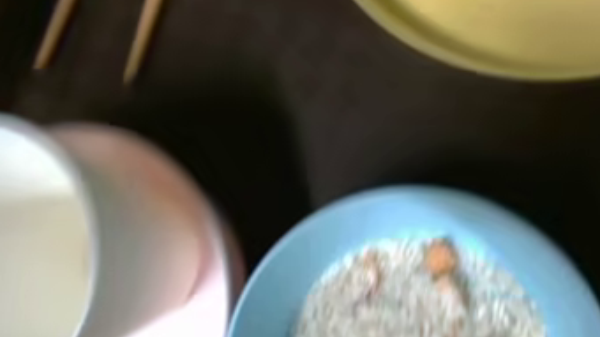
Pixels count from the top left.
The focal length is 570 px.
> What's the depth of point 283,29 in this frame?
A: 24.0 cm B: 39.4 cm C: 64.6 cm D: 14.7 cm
A: 24.0 cm
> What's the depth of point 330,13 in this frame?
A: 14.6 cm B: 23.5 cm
B: 23.5 cm
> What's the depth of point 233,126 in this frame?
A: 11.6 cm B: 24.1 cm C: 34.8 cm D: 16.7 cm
B: 24.1 cm
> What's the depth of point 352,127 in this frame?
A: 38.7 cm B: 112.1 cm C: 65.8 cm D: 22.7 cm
D: 22.7 cm
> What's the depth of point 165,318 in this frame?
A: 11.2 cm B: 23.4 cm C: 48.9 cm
B: 23.4 cm
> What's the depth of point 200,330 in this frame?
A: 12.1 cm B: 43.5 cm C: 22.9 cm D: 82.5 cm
C: 22.9 cm
